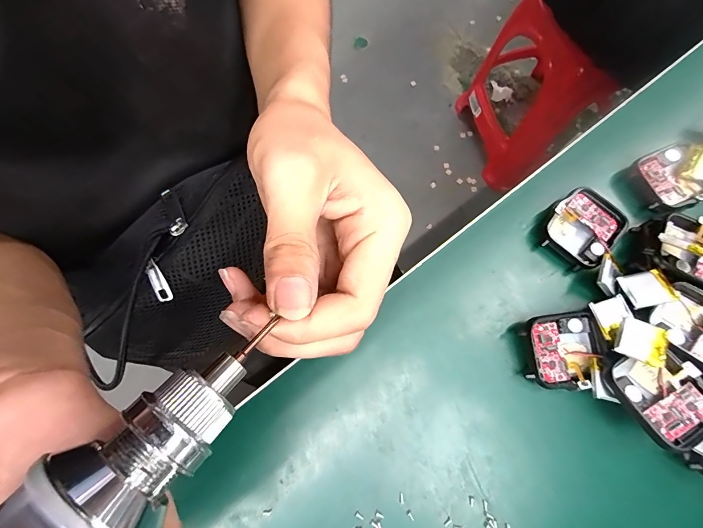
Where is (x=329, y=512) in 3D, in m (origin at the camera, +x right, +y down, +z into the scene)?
(-0.011, 0.125, 0.172)

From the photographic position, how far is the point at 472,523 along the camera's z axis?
16.9 centimetres

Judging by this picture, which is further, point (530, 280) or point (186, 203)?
point (186, 203)

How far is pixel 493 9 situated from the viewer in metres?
1.14

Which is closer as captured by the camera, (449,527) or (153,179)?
(449,527)

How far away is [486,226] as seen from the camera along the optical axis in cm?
21.1

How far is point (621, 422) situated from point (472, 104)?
918mm

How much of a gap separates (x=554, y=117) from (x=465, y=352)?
739mm

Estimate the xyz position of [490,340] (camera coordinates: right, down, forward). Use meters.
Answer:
(0.079, 0.044, 0.194)

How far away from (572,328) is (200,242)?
0.25 metres

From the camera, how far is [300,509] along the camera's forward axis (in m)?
0.17

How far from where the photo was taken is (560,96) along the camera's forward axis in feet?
2.28

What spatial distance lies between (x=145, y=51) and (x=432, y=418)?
26.5 cm

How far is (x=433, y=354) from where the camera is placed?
0.631 feet

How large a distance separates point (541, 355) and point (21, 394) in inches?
8.45

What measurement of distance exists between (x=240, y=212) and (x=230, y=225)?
0.042 ft

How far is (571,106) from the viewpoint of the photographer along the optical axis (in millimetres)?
677

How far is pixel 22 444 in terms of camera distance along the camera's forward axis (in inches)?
3.71

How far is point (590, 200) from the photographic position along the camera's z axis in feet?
0.66

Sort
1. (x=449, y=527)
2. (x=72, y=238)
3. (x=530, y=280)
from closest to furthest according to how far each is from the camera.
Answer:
(x=449, y=527)
(x=530, y=280)
(x=72, y=238)

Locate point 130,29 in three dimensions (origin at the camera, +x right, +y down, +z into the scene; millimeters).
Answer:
(-121, -128, 186)

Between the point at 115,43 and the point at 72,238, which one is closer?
the point at 115,43

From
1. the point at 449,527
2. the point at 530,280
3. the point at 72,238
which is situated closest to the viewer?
the point at 449,527
